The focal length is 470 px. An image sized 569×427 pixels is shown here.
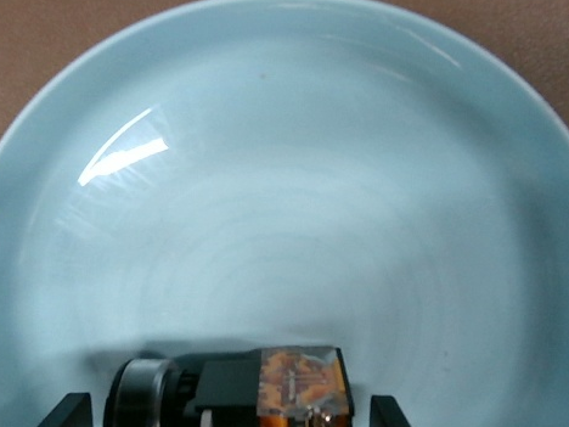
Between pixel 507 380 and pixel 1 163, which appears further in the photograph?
pixel 507 380

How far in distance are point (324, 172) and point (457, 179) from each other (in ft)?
0.122

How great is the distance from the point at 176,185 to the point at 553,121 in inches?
3.94

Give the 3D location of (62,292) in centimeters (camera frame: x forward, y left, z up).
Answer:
(13.9, 6.8, -2.4)

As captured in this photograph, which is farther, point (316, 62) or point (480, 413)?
point (480, 413)

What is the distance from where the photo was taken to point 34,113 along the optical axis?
120mm

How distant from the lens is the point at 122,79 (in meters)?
0.125

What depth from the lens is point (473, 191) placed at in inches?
5.31

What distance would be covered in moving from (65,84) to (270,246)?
0.070 metres

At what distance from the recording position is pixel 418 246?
0.458ft

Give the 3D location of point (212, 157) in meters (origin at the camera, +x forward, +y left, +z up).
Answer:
(0.134, 0.021, 0.016)

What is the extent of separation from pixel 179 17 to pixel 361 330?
102 millimetres

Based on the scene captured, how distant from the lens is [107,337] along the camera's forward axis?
0.143 metres

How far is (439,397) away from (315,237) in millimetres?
66

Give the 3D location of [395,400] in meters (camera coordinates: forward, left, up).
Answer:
(0.148, -0.035, -0.060)

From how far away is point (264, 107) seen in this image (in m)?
0.131

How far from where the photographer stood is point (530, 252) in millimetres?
137

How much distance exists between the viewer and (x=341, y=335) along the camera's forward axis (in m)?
0.145

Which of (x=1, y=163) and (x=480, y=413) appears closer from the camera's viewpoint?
(x=1, y=163)

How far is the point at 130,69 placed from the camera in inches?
4.88

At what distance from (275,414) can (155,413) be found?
0.033 metres
